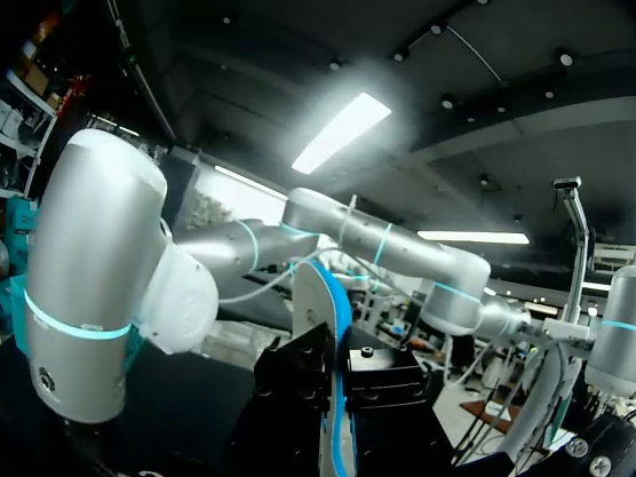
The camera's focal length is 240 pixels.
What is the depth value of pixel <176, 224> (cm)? Along the camera's viewing axis, pixel <176, 224> is 171.9 cm out.
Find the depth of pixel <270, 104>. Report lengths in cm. Pixel <270, 104> sits 294.5 cm from the camera.
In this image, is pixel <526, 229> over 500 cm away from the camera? nope
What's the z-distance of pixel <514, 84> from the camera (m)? Pixel <514, 84> is at a depth of 1.196 m.
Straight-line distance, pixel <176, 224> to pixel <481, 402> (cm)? Going straight from pixel <176, 224> to pixel <481, 402> covers 245.3 cm.
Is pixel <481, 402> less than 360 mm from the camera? nope
